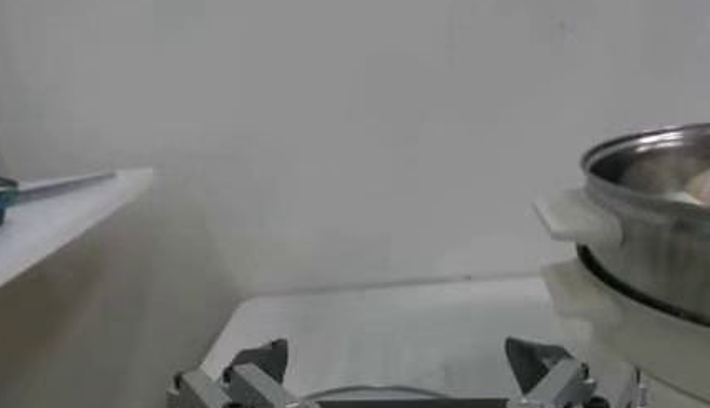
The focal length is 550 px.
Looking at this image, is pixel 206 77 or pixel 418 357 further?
pixel 206 77

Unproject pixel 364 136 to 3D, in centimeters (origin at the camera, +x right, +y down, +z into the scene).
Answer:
(1.2, -8.7, 71.3)

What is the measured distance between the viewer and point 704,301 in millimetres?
308

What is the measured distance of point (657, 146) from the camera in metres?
0.493

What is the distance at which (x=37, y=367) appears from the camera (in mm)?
859

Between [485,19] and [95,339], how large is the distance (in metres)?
0.724

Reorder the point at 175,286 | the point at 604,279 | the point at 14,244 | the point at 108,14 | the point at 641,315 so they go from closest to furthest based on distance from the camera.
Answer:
the point at 641,315 < the point at 604,279 < the point at 14,244 < the point at 108,14 < the point at 175,286

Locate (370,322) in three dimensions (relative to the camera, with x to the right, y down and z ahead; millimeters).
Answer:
(20, 147, 671)

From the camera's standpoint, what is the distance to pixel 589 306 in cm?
38.4

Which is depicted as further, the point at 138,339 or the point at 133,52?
the point at 138,339

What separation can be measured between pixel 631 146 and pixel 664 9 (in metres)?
0.265

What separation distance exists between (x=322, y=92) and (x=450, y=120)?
0.167m

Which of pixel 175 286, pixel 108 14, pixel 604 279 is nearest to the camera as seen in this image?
pixel 604 279

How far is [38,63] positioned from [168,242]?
0.936 feet

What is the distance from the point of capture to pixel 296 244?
0.764 m

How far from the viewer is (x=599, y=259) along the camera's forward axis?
1.296 feet

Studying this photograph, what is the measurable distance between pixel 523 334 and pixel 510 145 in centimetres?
24.3

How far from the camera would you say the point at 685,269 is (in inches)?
12.37

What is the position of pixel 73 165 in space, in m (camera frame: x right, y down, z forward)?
(-0.386, -0.053, 0.758)

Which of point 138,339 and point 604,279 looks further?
point 138,339

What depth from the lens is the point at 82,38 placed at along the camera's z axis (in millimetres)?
709

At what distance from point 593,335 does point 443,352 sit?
0.192 m

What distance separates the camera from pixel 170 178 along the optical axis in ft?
2.466
